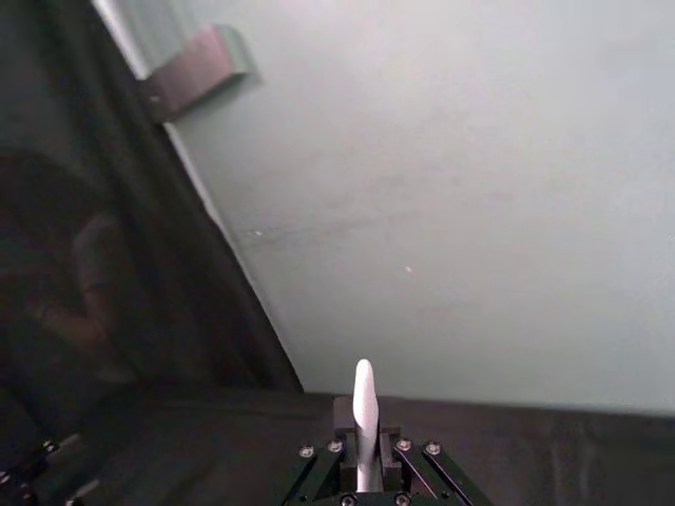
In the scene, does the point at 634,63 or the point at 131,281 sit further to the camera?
the point at 131,281

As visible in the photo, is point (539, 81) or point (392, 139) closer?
point (539, 81)

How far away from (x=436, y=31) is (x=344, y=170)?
268 millimetres

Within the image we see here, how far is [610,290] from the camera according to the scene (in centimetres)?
63.0

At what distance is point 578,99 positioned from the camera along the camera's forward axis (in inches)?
21.43

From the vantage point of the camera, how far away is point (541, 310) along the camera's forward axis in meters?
0.695

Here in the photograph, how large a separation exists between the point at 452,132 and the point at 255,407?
51.0 centimetres

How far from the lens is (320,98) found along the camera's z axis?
71.7 cm

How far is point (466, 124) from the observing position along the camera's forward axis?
2.048ft

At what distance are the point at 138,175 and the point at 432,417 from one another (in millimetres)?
768

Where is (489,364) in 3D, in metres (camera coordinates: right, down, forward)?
(0.293, 0.212, 0.791)

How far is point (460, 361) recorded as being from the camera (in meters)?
0.821

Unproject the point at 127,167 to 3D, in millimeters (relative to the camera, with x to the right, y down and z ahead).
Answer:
(-444, -184, 875)

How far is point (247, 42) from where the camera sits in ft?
2.417

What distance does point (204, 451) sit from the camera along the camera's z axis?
555mm

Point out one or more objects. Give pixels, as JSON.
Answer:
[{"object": "spoon", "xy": [364, 406]}]

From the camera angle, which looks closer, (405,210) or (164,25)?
(405,210)

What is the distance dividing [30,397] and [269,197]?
0.599 meters
